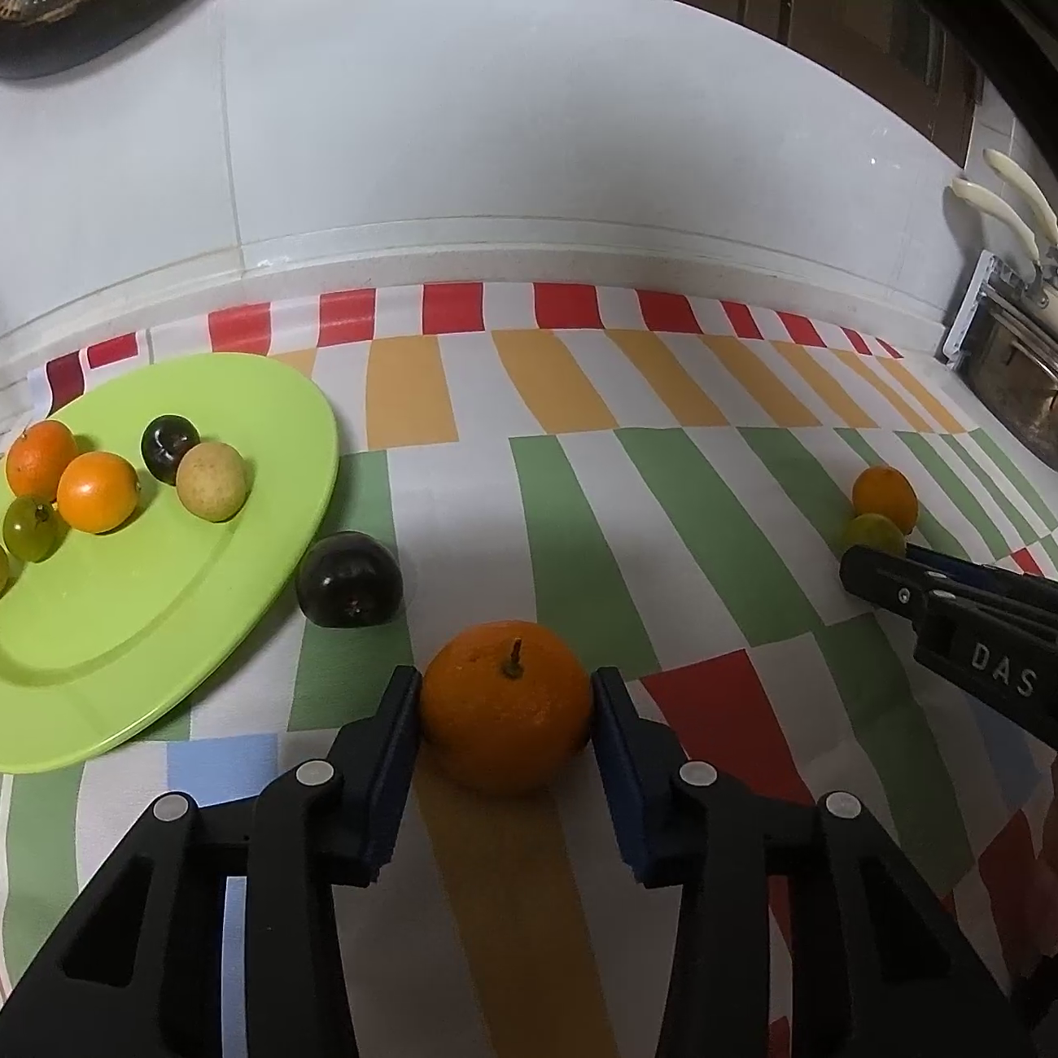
To tow the dark plum farther from the stemmed orange at x=508, y=717, which way should the robot drag it, left or right?
Left.

Would the dark plum have to move rightward in the image to sit directly above or below the stemmed orange at x=508, y=717?
Yes.

In which direction, left or right, would the green plate at x=105, y=652 travel across the frame if it were taken away from the middle?
Left.

If the robot was trying to centre the green plate at x=105, y=652, did its aim overshoot to the left?
No.

